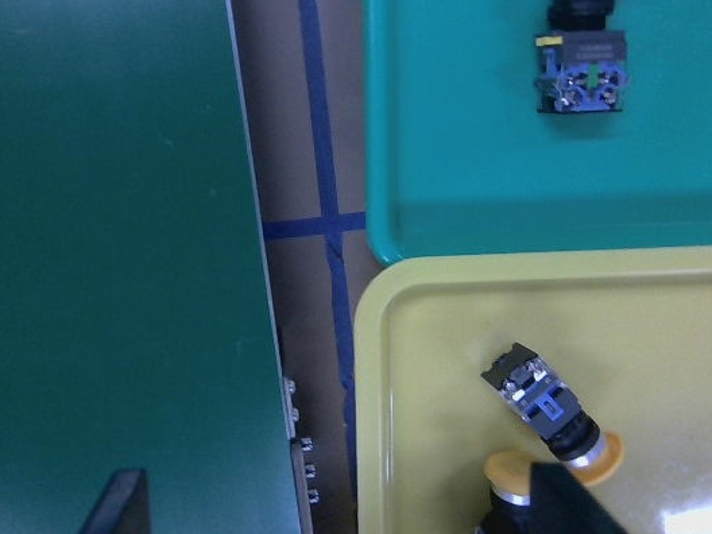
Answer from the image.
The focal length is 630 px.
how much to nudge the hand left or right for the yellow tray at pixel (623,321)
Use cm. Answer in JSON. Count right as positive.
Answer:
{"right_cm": 18.2}
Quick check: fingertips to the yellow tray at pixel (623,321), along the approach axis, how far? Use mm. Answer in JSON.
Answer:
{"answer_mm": 205}
